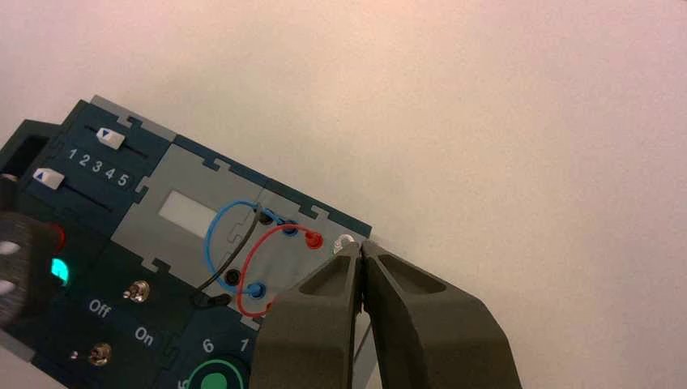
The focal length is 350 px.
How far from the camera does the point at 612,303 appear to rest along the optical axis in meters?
0.262

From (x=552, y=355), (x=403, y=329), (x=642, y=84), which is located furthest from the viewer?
(x=642, y=84)

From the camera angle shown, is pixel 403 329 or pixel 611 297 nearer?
pixel 403 329

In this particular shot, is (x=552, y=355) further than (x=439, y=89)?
No

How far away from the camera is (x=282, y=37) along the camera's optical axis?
344 millimetres

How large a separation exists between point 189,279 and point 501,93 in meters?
0.319

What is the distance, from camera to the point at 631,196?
0.926 ft

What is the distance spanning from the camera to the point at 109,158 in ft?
1.046

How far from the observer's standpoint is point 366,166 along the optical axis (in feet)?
0.995

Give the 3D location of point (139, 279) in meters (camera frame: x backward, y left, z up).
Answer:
(-0.288, 0.170, -0.074)

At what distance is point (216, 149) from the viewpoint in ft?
1.038

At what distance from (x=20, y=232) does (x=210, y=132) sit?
18.3 cm

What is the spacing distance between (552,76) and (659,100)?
3.57 inches

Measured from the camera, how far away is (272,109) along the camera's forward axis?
32.3cm

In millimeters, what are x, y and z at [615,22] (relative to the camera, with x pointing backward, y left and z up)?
(-326, -261, 163)

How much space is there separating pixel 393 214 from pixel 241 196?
0.132m

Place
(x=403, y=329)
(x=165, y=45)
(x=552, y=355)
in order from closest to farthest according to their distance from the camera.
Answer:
(x=403, y=329), (x=552, y=355), (x=165, y=45)

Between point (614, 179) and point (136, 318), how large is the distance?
41.3 cm

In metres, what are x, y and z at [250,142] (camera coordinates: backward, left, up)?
(-0.316, 0.084, 0.046)

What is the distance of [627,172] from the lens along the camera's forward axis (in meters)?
0.288

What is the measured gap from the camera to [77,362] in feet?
0.896

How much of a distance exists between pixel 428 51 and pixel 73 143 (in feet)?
1.149
